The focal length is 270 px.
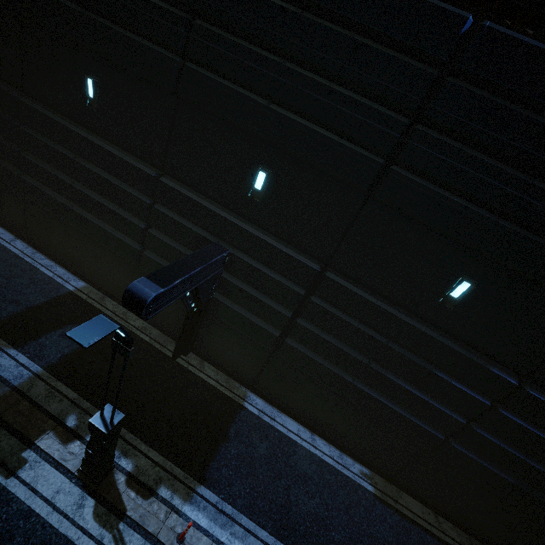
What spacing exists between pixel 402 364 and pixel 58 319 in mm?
11692

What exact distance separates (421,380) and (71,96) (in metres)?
14.1

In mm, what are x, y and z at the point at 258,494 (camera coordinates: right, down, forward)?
(-408, 6449, 7922)

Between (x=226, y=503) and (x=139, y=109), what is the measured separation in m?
11.6

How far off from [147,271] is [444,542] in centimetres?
1370

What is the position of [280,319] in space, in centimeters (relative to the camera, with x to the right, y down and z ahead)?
(27, 155, 895)

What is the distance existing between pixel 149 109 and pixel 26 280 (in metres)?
8.16

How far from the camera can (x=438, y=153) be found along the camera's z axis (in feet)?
19.8

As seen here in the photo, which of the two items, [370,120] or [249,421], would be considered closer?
[370,120]

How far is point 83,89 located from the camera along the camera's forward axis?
8648 mm

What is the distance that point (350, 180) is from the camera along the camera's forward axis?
22.3ft

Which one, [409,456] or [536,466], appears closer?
[536,466]

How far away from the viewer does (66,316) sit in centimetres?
1002

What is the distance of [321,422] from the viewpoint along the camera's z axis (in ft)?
33.5

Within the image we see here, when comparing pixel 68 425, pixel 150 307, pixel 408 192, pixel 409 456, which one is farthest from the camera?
pixel 409 456

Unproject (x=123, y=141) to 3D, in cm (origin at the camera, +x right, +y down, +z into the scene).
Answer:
(-481, -423, 882)

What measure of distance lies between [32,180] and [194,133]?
7583 mm

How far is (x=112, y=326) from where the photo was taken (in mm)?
3834

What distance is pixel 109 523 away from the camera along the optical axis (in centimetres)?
625

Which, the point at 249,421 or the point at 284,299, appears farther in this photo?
the point at 249,421

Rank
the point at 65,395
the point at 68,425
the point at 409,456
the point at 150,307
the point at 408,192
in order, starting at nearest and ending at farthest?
the point at 150,307 < the point at 408,192 < the point at 68,425 < the point at 65,395 < the point at 409,456

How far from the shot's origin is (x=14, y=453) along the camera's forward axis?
6527 mm

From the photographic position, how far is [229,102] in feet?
23.4
